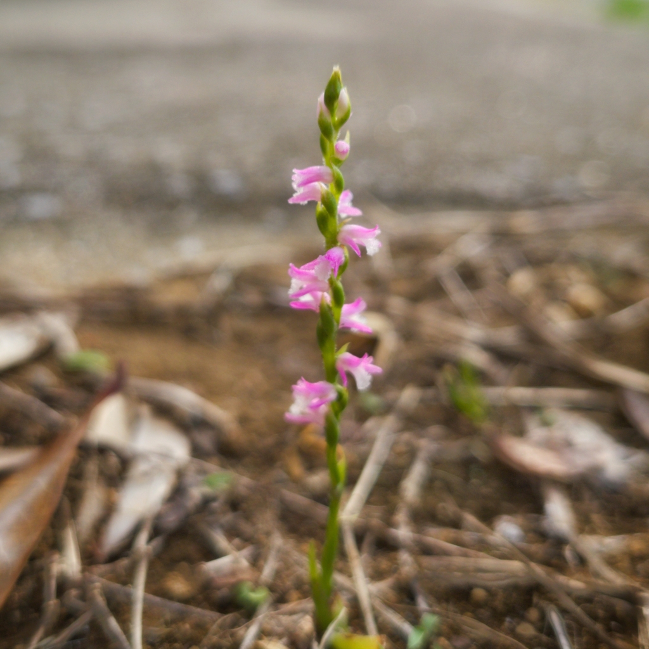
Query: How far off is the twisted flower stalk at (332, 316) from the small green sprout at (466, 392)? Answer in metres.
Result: ~0.102 metres
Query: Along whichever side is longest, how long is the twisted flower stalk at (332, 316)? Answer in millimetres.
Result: Roughly 118 millimetres.
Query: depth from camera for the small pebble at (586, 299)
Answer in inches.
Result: Approximately 13.3 inches.
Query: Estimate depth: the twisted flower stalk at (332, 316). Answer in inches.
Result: 7.7 inches.
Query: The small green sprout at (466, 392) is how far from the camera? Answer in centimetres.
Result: Its depth is about 28.6 centimetres.
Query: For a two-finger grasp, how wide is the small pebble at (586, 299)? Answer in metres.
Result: 0.012 metres or so.
